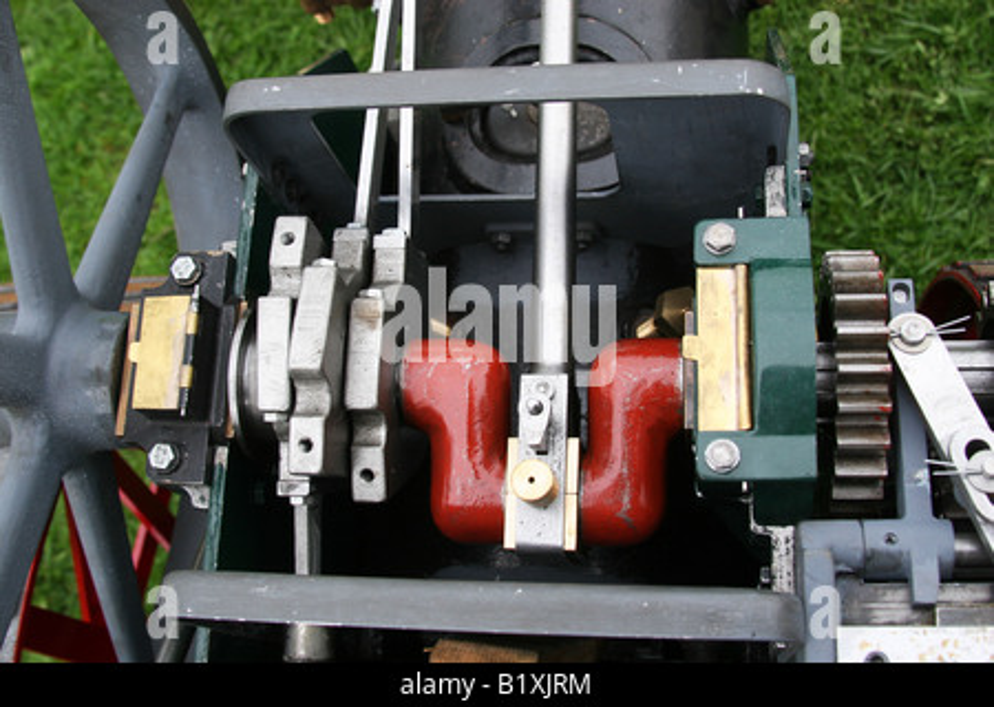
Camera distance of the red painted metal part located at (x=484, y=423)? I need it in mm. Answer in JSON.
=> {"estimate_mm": 684}
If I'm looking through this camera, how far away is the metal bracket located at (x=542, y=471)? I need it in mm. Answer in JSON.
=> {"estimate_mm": 640}
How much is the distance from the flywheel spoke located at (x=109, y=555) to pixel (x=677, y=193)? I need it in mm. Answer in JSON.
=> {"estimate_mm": 323}
